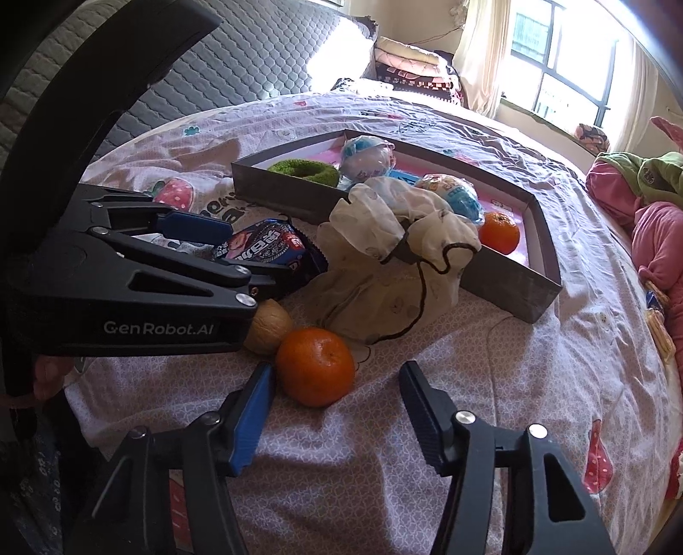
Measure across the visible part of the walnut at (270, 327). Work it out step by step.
True span ~ 2.7 cm
Edge pixels: (260, 355), (280, 305)
Apparent span = sqrt((280 - 260)**2 + (355 - 305)**2) = 54 px
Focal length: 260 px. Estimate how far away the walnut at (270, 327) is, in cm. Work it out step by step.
Depth = focal length * true span / apparent span = 260 * 2.7 / 54 = 13.0 cm
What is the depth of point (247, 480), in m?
0.087
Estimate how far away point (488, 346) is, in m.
0.139
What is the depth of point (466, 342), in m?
0.140
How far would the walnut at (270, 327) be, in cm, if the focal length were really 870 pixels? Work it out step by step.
Depth = focal length * true span / apparent span = 870 * 2.7 / 54 = 43.5 cm
